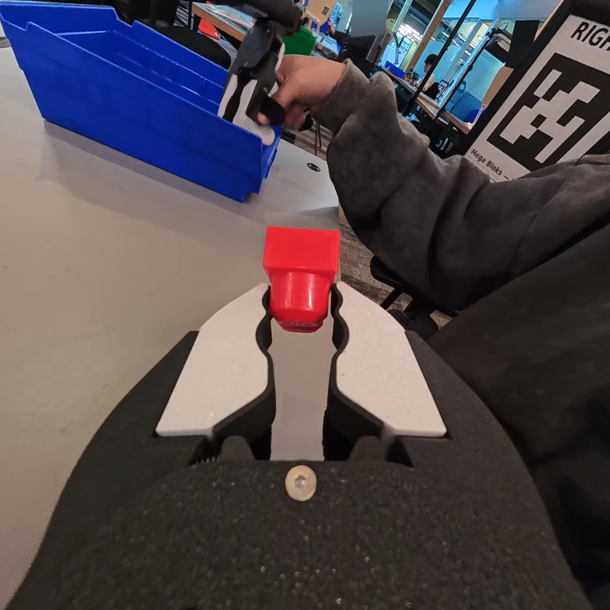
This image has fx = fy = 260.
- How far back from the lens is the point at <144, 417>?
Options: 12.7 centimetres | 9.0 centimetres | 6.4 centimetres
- 6.4 centimetres
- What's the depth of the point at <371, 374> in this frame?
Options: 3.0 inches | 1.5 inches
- 3.0 inches
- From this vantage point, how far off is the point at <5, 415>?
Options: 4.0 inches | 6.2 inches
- 6.2 inches
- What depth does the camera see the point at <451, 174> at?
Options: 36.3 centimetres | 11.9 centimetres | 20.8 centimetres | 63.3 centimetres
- 36.3 centimetres
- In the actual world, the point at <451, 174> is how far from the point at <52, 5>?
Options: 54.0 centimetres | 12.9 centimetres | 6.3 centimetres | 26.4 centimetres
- 54.0 centimetres
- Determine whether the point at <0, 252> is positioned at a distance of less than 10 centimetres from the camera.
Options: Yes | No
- No
